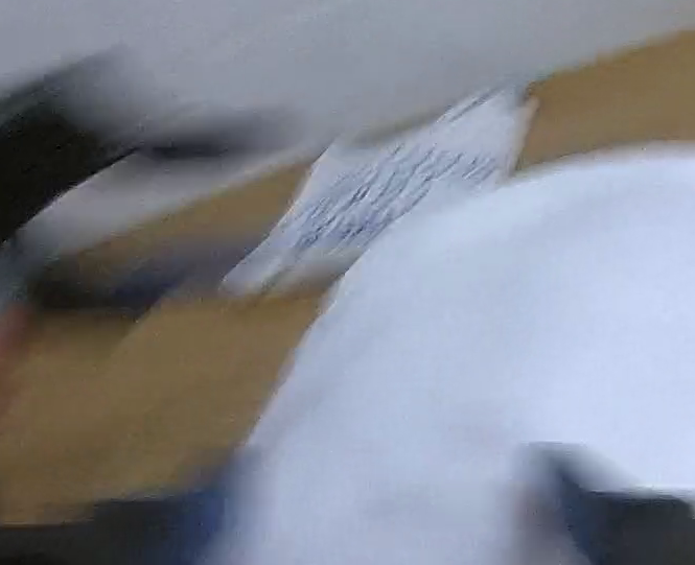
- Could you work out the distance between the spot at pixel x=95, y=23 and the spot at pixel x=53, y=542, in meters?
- Estimated: 0.679 m.
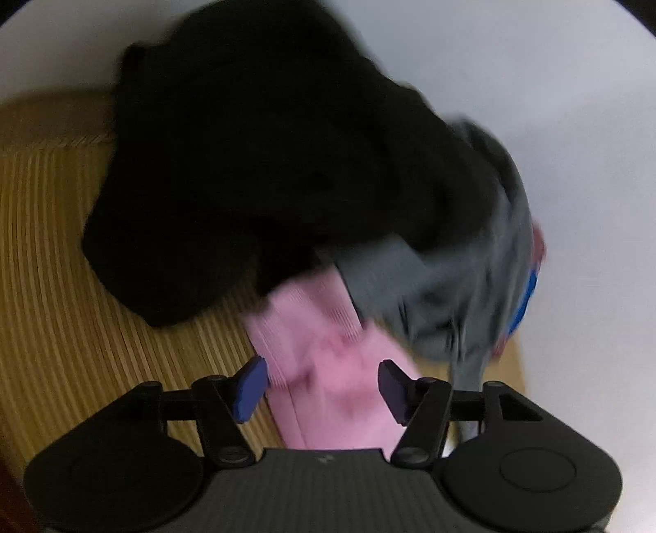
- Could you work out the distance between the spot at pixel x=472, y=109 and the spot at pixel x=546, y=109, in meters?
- Estimated: 0.173 m.
